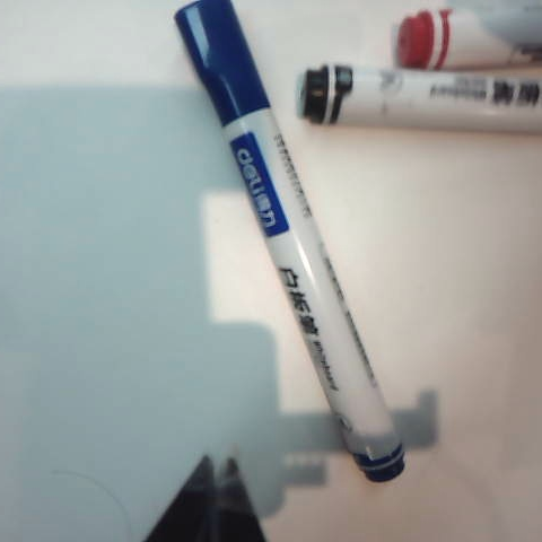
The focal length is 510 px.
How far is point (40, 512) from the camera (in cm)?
15.9
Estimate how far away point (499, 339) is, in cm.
16.5
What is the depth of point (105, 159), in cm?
15.0
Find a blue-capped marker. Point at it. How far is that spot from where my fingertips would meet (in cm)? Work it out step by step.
Where the fingertips would meet: pixel (217, 477), depth ≈ 9.5 cm
Blue-capped marker: pixel (286, 242), depth ≈ 14.2 cm
Ahead = object depth − fingertip depth = 14.2 − 9.5 = 4.7 cm
Right of the fingertips ≈ 1.5 cm
Down from the fingertips ≈ -4.6 cm
Total distance = √(ahead² + right² + down²) = √(4.7² + 1.5² + (-4.6)²) = 6.7 cm
